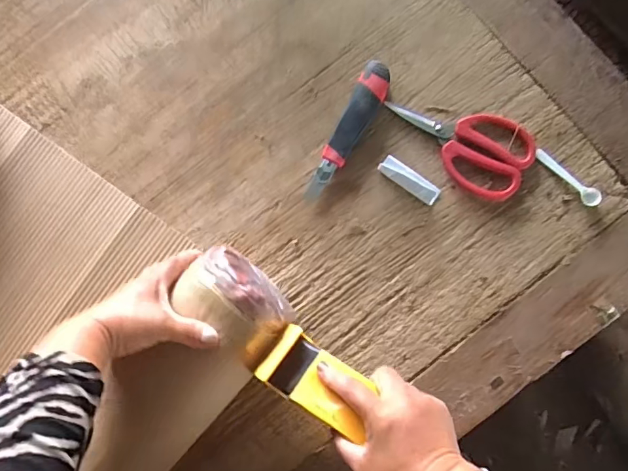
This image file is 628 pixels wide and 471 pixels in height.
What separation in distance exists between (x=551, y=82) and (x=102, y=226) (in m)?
0.58

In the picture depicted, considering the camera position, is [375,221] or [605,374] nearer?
[375,221]

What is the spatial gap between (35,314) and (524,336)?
609 millimetres

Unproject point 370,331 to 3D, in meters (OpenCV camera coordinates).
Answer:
(0.069, 0.117, 0.556)

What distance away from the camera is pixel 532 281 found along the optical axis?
0.54 m

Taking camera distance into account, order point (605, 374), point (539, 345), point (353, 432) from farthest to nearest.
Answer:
1. point (605, 374)
2. point (539, 345)
3. point (353, 432)

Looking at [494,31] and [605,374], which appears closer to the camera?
[494,31]

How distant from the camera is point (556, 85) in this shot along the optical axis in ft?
1.80

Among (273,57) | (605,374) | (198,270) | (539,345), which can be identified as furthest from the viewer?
(605,374)

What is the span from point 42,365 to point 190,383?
15.7 centimetres

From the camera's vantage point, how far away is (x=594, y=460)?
1.11 metres

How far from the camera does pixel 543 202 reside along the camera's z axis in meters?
0.55

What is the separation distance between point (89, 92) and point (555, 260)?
2.060ft

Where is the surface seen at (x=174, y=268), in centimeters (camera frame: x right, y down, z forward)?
(-15.2, 3.6, 49.8)

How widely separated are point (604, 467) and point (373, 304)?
966mm

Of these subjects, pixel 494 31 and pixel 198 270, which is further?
pixel 494 31

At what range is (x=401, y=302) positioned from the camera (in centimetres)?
55.5

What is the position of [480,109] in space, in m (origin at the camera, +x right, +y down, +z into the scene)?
(0.204, -0.154, 0.559)

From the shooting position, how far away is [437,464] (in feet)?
1.25

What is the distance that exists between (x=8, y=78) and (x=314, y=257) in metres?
0.48

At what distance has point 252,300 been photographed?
17.93 inches

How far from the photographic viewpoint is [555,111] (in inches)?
21.62

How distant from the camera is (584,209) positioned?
0.54 metres
